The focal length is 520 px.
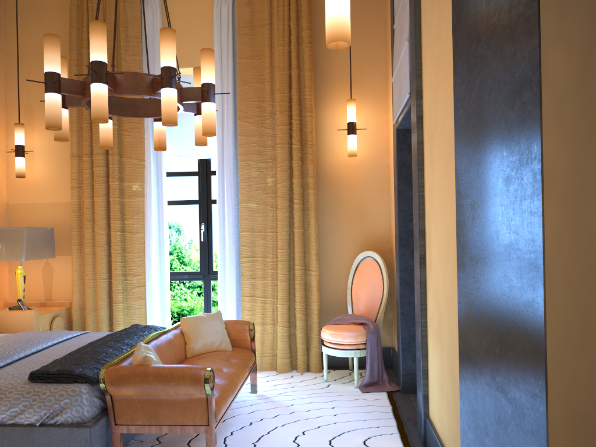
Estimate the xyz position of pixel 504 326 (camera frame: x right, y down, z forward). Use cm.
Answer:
(40, 18, 99)

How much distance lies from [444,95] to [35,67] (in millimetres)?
4502

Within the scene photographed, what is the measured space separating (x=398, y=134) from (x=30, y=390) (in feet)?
10.3

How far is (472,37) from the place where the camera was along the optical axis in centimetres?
117

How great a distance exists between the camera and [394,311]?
494 centimetres

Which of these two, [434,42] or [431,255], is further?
[431,255]

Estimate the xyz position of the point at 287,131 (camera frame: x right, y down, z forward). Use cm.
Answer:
(-10, -97, 487)

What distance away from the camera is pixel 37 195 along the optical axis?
208 inches

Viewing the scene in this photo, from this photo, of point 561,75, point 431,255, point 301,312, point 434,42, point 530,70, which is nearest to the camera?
point 561,75

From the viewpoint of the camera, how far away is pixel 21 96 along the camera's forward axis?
17.3 feet

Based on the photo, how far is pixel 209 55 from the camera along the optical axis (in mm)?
3184

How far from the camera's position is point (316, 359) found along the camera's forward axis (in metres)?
4.84

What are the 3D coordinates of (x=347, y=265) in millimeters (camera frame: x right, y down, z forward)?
(487, 307, 5049)

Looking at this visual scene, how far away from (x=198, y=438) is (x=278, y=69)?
3294mm

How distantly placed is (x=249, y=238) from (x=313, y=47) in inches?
78.0

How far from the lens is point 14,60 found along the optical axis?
529 cm

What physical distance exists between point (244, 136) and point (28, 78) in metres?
2.35

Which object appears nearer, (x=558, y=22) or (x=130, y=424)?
(x=558, y=22)

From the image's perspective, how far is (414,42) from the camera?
10.3ft

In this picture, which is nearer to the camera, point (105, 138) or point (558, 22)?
point (558, 22)

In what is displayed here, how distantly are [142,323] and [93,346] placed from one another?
1.69 metres

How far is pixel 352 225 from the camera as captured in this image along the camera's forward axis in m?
5.05

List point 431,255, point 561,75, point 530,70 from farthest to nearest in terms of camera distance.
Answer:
point 431,255, point 530,70, point 561,75
